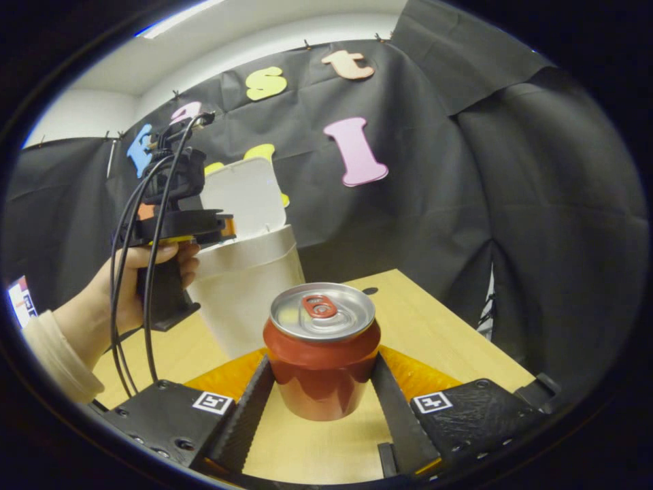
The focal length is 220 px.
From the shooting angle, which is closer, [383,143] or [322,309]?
[322,309]

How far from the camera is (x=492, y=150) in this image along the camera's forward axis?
0.487m

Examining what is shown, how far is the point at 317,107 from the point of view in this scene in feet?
2.331

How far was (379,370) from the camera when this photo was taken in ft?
0.347

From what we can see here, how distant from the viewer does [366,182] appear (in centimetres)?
72.0

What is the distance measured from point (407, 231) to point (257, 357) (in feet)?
2.397

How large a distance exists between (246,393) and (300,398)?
0.045m

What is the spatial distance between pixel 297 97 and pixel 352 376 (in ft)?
3.340

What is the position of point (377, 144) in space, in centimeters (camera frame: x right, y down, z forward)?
(18.0, -40.7, 68.7)

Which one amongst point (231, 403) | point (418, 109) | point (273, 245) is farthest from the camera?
point (418, 109)

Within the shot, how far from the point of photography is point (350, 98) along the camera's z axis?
0.676 meters

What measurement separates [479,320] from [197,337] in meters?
1.108

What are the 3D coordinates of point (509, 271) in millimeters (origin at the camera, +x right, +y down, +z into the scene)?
(677, 103, 582)

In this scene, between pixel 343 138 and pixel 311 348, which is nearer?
pixel 311 348

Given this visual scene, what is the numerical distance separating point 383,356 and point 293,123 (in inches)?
35.34

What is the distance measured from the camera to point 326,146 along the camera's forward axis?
28.57 inches

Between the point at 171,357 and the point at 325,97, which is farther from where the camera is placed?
the point at 325,97

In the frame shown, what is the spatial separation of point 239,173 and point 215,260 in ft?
0.872

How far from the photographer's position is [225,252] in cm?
28.4

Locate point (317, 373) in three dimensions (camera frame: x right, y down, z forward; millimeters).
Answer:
(-4, 71, 89)

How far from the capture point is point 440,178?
26.81 inches

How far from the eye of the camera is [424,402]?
0.189ft

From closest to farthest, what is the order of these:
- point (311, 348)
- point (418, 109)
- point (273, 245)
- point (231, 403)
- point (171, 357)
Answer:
1. point (231, 403)
2. point (311, 348)
3. point (273, 245)
4. point (171, 357)
5. point (418, 109)
